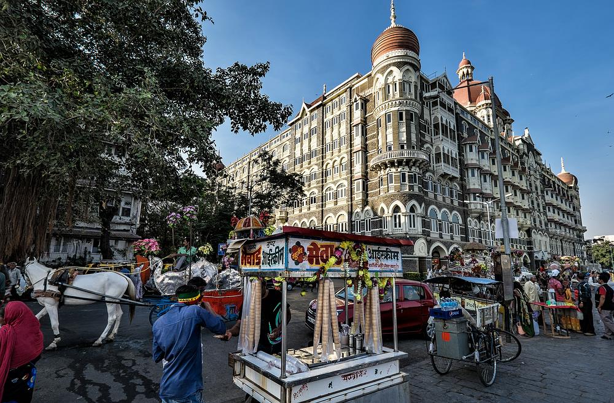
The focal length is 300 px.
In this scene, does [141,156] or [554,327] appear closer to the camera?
[141,156]

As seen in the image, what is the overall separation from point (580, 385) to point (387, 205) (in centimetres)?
2384

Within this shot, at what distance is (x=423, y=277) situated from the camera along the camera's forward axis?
91.4ft

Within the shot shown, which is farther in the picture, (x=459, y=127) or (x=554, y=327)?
(x=459, y=127)

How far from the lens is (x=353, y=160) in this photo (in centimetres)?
3369

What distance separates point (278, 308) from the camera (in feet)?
16.6

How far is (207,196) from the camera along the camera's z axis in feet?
85.3

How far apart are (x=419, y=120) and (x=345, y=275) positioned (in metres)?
31.5

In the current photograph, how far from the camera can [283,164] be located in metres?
45.4

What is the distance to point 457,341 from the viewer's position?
19.5 ft

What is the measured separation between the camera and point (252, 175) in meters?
54.9

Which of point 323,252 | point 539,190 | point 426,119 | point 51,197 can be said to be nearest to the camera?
point 323,252

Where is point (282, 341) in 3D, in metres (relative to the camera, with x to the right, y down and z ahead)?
(-0.30, 1.71, 3.67)

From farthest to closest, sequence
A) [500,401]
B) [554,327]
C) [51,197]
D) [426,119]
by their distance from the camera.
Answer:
[426,119], [554,327], [51,197], [500,401]

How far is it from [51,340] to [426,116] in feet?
116

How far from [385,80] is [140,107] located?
2897 centimetres

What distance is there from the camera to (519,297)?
10.2 meters

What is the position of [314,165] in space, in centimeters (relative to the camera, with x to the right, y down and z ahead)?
(91, -459, 3878)

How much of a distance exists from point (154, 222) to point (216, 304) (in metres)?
23.9

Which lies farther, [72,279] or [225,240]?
[225,240]

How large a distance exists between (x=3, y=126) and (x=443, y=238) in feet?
107

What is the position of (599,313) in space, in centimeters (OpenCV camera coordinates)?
(969, 370, 997)

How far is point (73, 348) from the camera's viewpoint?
24.1 feet
